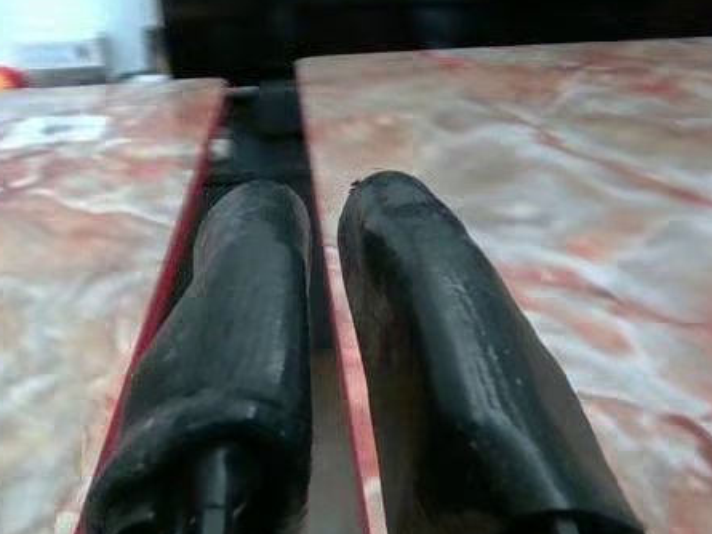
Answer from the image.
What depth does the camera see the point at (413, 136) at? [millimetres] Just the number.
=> 537
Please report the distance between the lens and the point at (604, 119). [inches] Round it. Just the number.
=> 22
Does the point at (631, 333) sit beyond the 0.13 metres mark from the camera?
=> Yes
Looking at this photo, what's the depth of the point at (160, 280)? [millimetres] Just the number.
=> 353
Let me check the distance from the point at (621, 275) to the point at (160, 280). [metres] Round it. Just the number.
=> 0.25
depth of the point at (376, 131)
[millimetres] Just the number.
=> 552
